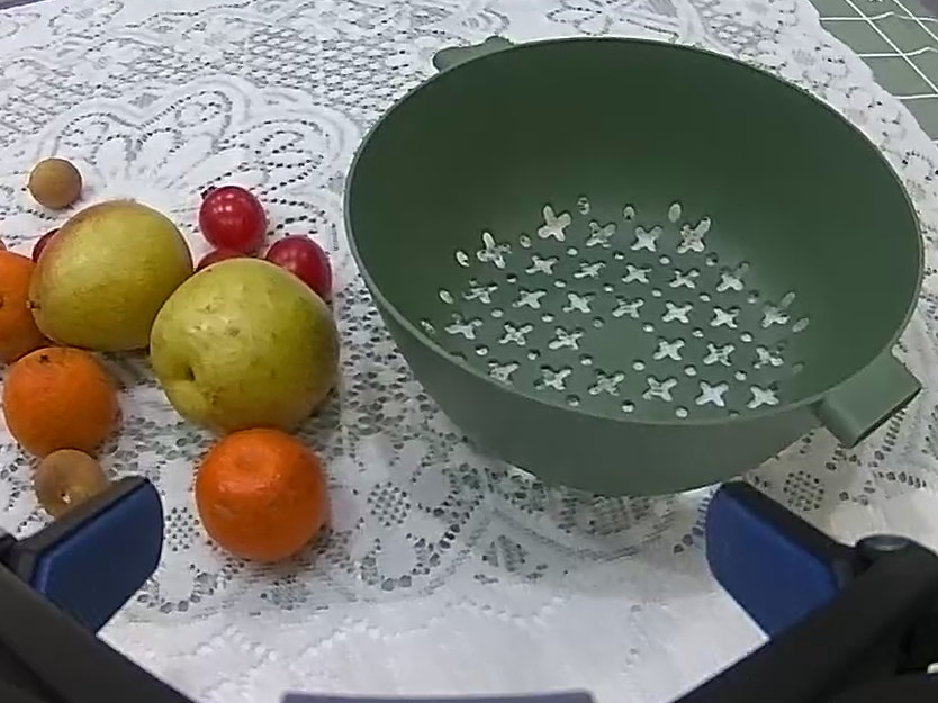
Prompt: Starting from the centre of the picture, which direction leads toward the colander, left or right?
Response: right

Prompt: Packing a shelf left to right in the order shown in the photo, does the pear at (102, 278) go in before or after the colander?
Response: before

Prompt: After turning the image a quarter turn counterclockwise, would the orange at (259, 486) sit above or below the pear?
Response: above

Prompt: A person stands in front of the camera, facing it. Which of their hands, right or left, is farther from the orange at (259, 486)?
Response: left

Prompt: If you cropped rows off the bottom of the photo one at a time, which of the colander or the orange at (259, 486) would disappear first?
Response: the orange

